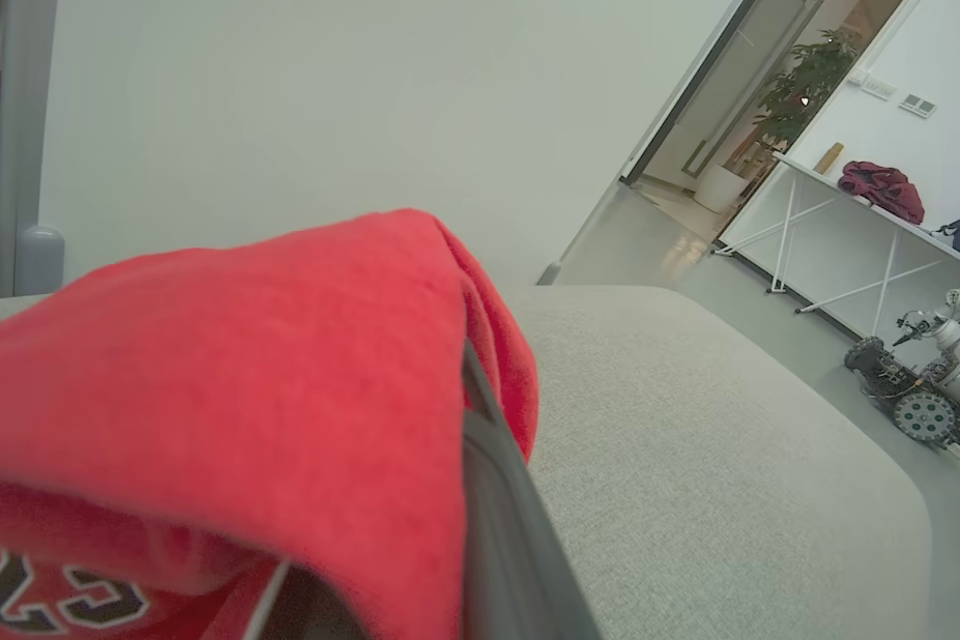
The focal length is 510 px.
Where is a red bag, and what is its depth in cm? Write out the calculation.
Position in the image: (881, 190)
Edges: (844, 167), (921, 204)
Apparent span = sqrt((921 - 844)^2 + (204 - 167)^2) = 85 px
Actual span ≈ 43.8 cm
Depth = focal length * actual span / apparent span = 510 * 43.8 / 85 = 262.8 cm
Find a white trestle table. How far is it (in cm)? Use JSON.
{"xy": [788, 228], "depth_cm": 314.9}
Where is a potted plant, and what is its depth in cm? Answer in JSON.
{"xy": [806, 88], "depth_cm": 346.0}
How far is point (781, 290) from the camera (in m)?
3.15
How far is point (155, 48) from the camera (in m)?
0.47
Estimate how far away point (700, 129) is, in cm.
395.8
